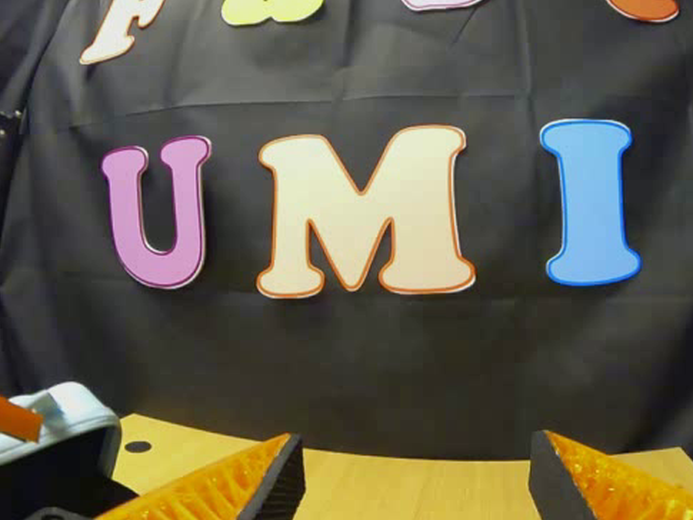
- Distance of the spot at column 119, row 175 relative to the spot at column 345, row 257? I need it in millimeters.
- 531 millimeters
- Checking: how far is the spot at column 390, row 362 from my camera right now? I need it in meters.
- 0.767 meters
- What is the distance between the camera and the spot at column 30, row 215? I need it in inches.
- 37.9 inches
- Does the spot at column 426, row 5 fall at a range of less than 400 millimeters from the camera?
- no
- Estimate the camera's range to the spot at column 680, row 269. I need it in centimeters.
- 63.4 centimeters
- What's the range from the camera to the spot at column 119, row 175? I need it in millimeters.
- 872 millimeters
